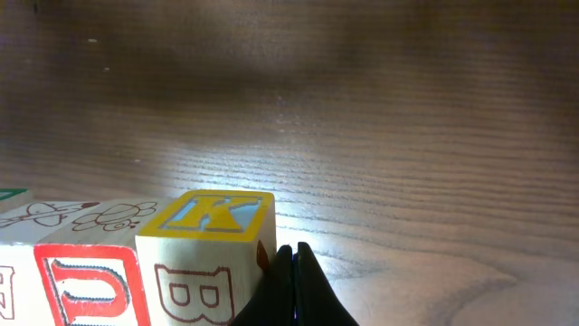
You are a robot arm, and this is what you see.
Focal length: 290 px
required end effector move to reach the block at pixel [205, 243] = left by 2.0cm, up by 2.2cm and back by 1.4cm
